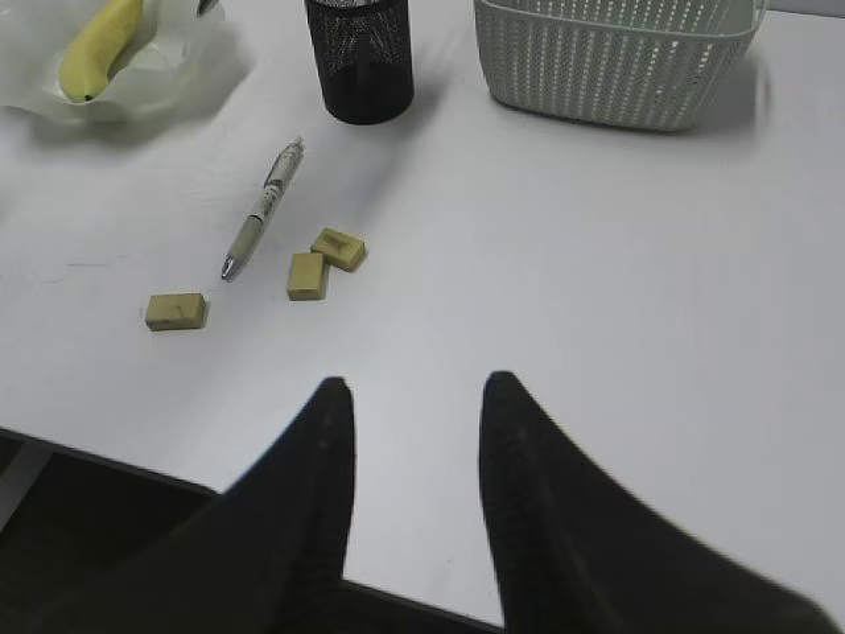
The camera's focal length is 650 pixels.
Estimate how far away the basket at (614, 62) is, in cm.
44.0
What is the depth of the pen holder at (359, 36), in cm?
48.4
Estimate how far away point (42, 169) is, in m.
0.491
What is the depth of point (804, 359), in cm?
35.8
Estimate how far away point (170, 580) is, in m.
0.062
